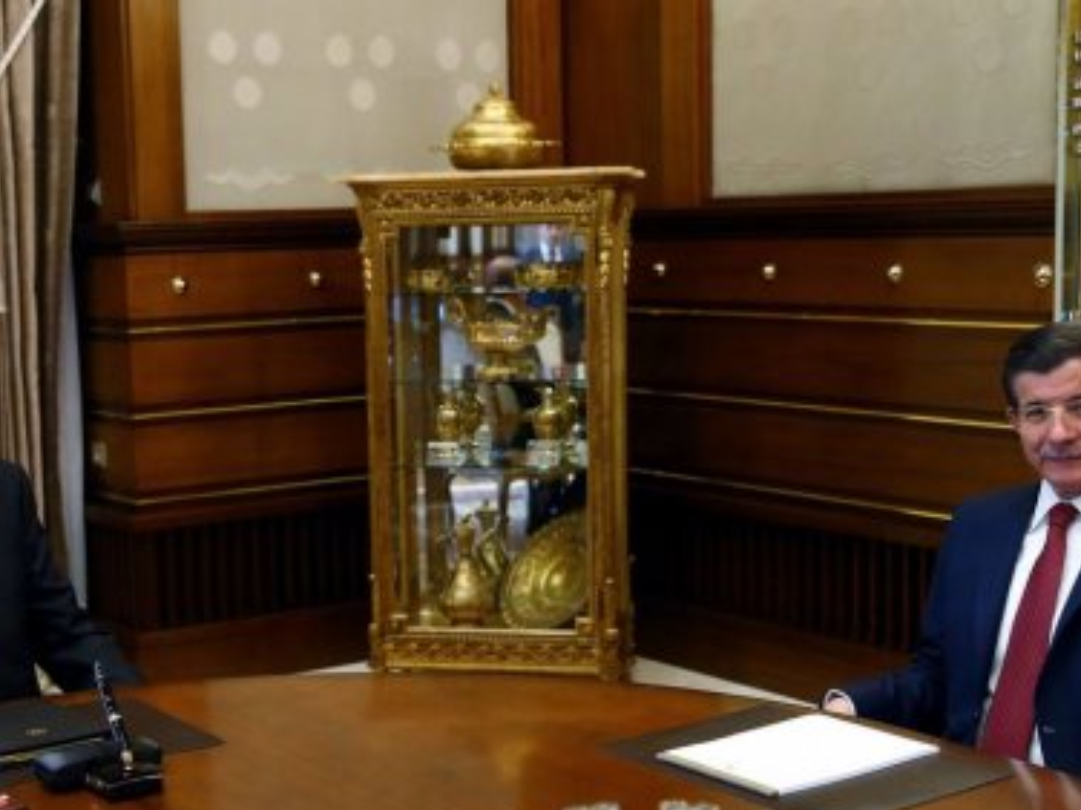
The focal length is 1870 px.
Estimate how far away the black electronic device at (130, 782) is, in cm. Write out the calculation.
Edges: (87, 784), (165, 779)
True size: about 8.2 cm
Size in pixels = sqrt((165 - 87)^2 + (784 - 779)^2) = 78 px
Distance from the camera = focal length * true size / size in pixels = 1870 * 8.2 / 78 = 196.6 cm
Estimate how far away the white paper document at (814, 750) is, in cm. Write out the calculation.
Edges: (656, 758), (939, 749)
True size: about 29.9 cm
Size in pixels = sqrt((939 - 656)^2 + (758 - 749)^2) = 283 px
Distance from the camera = focal length * true size / size in pixels = 1870 * 29.9 / 283 = 197.6 cm
